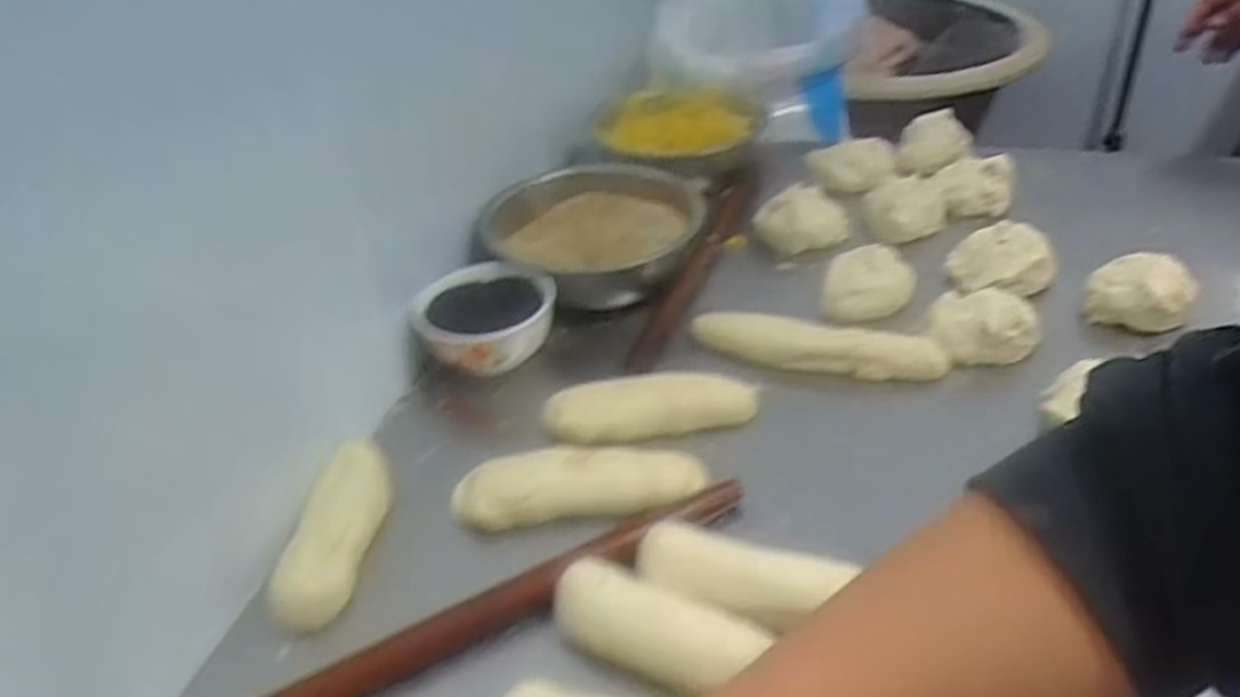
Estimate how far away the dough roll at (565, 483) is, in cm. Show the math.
Endpoints: (450, 498), (706, 465)
True size ~ 17.7 cm
Size in the image = sqrt((706 - 450)**2 + (498 - 465)**2) = 258 px
Focal length ~ 870 px
Depth = focal length * true size / size in the image = 870 * 17.7 / 258 = 59.7 cm
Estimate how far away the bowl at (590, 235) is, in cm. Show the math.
Endpoints: (474, 227), (705, 225)
True size ~ 22.7 cm
Size in the image = sqrt((705 - 474)**2 + (227 - 225)**2) = 231 px
Depth = focal length * true size / size in the image = 870 * 22.7 / 231 = 85.5 cm
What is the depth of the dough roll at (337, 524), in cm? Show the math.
Endpoints: (375, 444), (291, 629)
True size ~ 13.4 cm
Size in the image = sqrt((375 - 291)**2 + (629 - 444)**2) = 203 px
Depth = focal length * true size / size in the image = 870 * 13.4 / 203 = 57.4 cm
